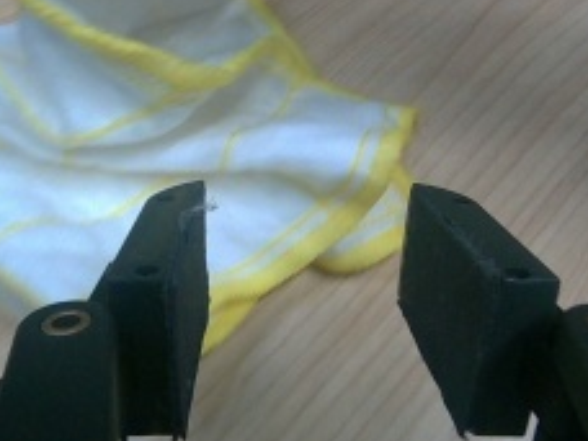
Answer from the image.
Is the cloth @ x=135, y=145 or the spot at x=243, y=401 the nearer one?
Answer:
The spot at x=243, y=401, I think.
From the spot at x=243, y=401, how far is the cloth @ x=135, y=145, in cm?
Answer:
Estimated: 8.9 cm.
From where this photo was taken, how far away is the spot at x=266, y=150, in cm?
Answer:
Estimated at 17.8 cm.
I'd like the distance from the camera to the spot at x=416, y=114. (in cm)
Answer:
It's 21.0 cm away.
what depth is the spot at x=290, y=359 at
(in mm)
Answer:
Roughly 159 mm.
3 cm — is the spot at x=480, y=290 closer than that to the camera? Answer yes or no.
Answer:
no
